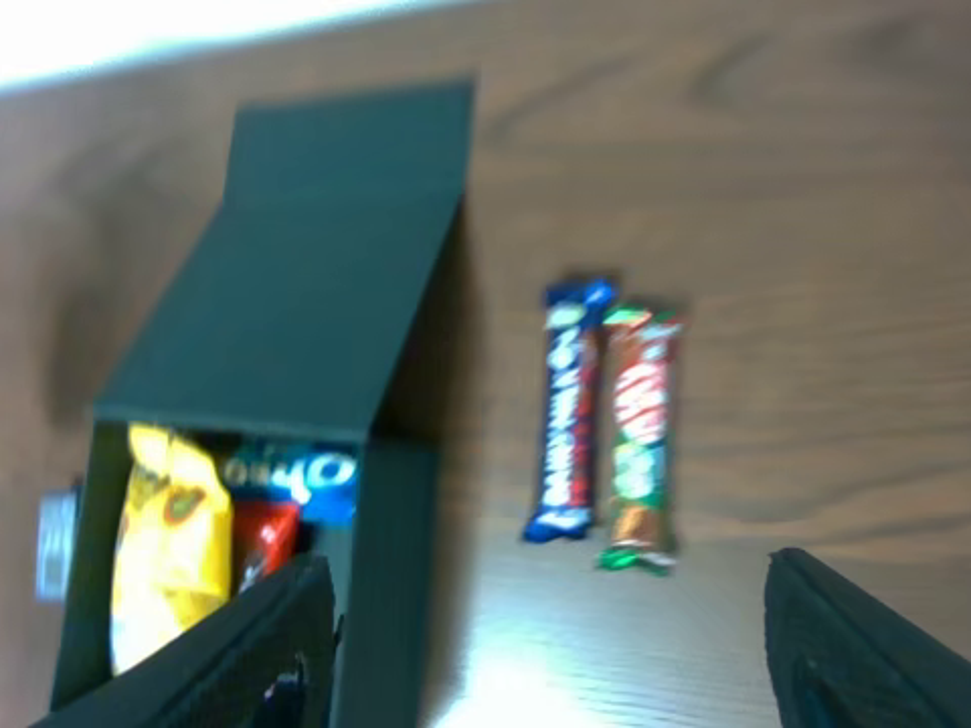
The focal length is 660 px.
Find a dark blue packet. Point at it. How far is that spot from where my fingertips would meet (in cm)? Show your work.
Where the fingertips would meet: pixel (538, 601), depth ≈ 9.5 cm
Dark blue packet: pixel (561, 516), depth ≈ 35.6 cm
Ahead = object depth - fingertip depth = 35.6 - 9.5 = 26.1 cm
Right of the fingertips ≈ 1.2 cm
Down from the fingertips ≈ 5.0 cm
Total distance = √(ahead² + right² + down²) = √(26.1² + 1.2² + 5.0²) = 26.6 cm
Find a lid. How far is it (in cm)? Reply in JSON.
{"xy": [266, 350], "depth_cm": 38.5}
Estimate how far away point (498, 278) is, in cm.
40.8
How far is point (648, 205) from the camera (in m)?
0.383
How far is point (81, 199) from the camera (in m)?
0.543
